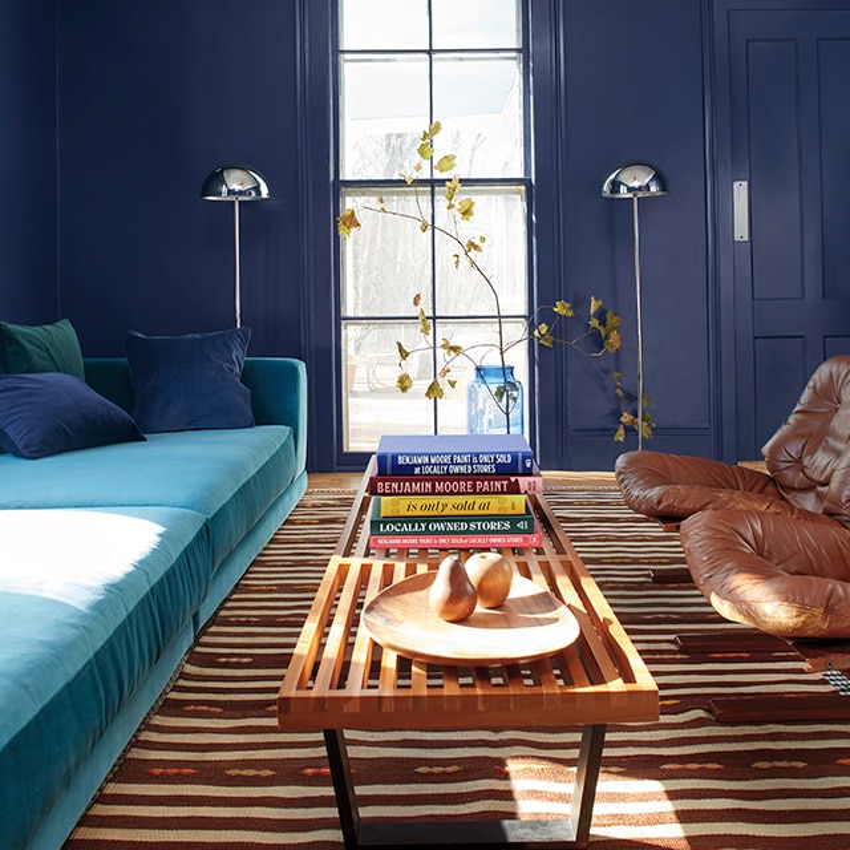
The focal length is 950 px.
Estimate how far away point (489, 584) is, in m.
1.424
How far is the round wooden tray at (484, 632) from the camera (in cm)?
134.4
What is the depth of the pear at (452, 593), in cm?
135.8
